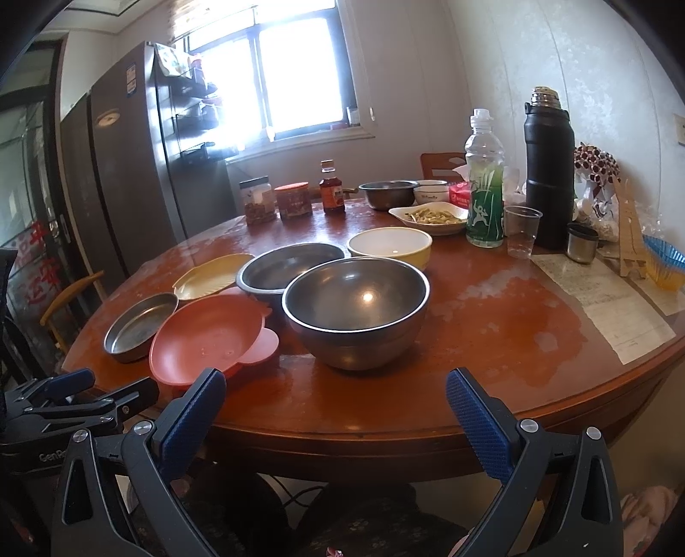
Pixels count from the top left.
real distance the point at column 483, row 149 to the point at column 532, row 417 (millimetres) = 367
real distance the point at column 406, row 256 to the point at column 416, row 125 (millimetres) = 1388
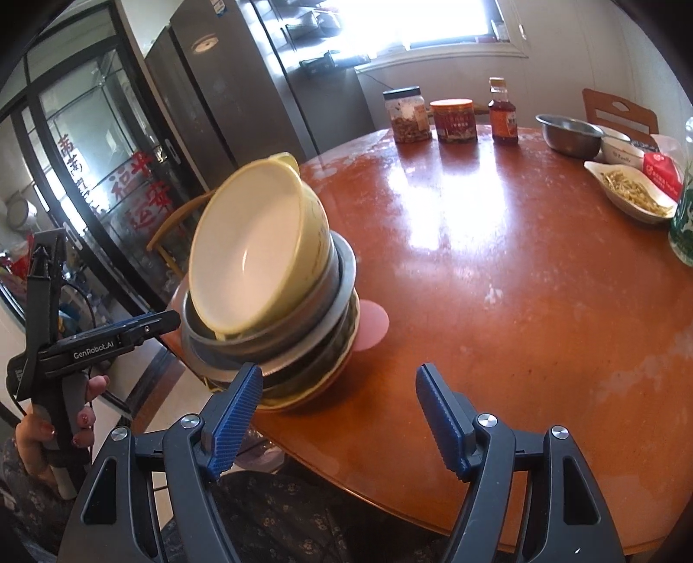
real distance the point at column 523, row 126 to the point at column 515, row 260 (millimetres) = 1274
real distance the point at column 355, row 454 to the point at column 347, row 246 (millimetres) = 141
